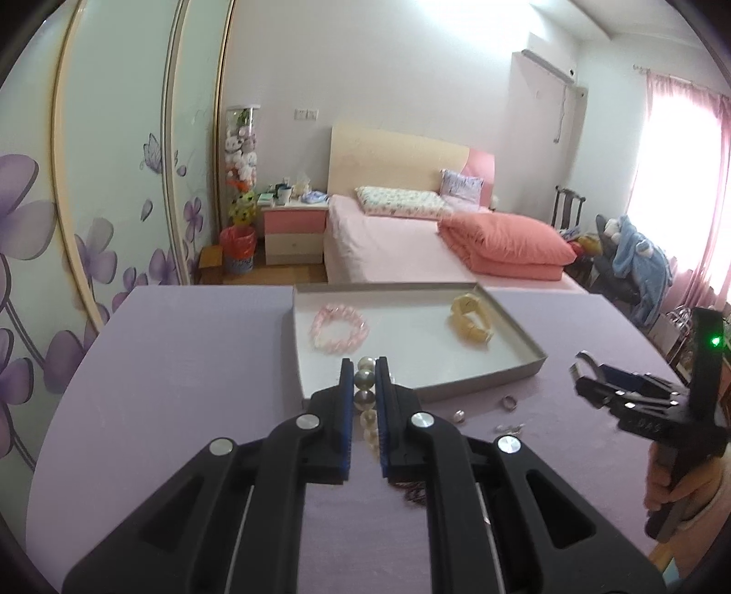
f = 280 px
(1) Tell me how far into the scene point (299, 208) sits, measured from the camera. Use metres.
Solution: Close to 1.823 m.
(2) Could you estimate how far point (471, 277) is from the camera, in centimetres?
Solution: Roughly 127.0 cm.
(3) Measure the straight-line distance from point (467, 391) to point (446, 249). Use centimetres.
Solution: About 130.6 cm.
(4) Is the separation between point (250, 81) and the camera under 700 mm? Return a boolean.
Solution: false
